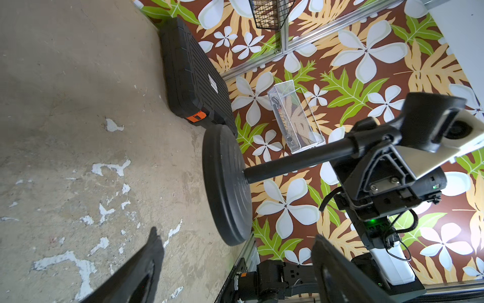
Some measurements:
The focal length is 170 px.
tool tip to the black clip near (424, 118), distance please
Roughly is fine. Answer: Estimated at 0.19 m.
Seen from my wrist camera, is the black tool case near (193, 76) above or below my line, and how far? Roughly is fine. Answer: Go 0.05 m up.
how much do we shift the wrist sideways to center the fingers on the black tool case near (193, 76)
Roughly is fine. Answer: 0.12 m left or so.
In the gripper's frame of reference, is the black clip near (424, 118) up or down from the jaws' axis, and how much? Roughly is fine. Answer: Go 0.04 m up.
